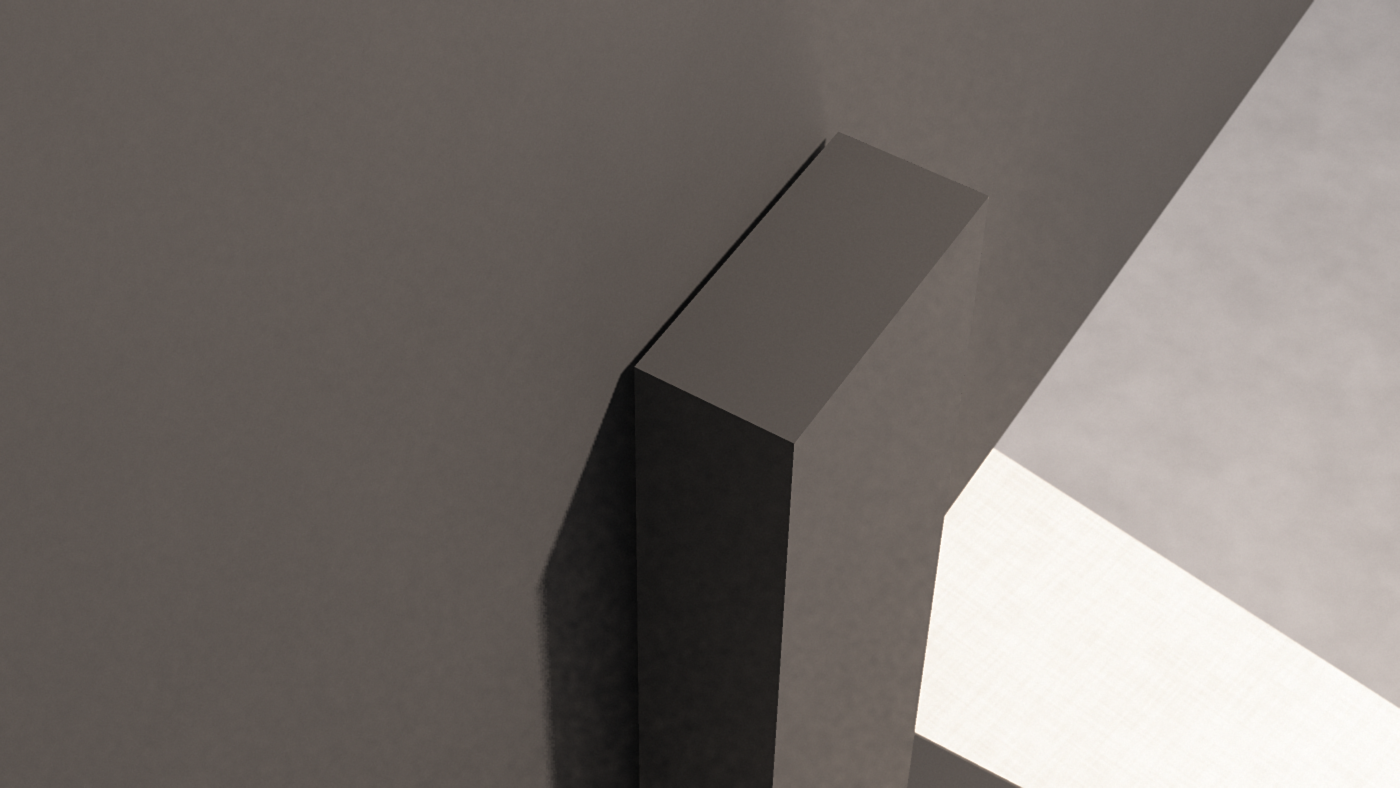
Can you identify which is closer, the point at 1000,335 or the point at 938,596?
the point at 1000,335

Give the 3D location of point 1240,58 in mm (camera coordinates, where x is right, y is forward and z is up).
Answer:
(128, 589, 80)

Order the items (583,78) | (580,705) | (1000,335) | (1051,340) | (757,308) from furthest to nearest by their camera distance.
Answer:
1. (1051,340)
2. (1000,335)
3. (580,705)
4. (757,308)
5. (583,78)

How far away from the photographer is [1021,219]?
47.9cm

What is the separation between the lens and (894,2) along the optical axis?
1.207 ft

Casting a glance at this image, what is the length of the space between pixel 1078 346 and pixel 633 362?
1.657 metres

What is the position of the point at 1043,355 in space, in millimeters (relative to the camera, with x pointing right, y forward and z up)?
(75, 541, 8)

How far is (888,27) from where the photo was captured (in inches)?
14.57

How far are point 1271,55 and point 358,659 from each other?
0.385 metres

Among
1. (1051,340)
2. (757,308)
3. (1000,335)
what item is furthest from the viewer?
(1051,340)

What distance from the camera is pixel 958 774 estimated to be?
1.999ft

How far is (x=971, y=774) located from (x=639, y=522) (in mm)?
271

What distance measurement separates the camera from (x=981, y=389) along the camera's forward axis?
0.507 metres

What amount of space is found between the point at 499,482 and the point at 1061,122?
0.644ft

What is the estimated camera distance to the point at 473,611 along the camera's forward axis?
32.5cm

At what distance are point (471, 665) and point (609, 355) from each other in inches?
1.79

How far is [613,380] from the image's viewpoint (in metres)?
0.334

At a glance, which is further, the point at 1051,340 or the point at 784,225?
the point at 1051,340

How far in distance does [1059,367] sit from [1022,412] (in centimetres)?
5.7

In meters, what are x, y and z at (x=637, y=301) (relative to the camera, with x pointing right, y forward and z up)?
(-0.008, 0.330, 0.012)

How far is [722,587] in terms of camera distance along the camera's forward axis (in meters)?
0.359

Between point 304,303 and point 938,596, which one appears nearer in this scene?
point 304,303

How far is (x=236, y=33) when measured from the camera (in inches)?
8.79
